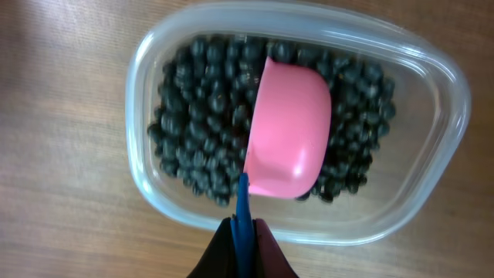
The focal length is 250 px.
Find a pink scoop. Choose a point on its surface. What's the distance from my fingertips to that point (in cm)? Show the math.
Where the fingertips would meet: at (243, 230), depth ≈ 9.5 cm
Pink scoop: at (292, 111), depth ≈ 12.2 cm
Ahead = object depth − fingertip depth = 12.2 − 9.5 = 2.7 cm
Right of the fingertips ≈ 2.3 cm
Down from the fingertips ≈ -4.8 cm
Distance = √(ahead² + right² + down²) = √(2.7² + 2.3² + (-4.8)²) = 6.0 cm
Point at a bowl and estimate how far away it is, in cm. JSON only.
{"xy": [366, 215], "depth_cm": 23.5}
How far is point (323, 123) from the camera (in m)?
0.127
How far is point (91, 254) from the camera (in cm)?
26.3
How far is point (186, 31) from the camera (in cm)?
10.6
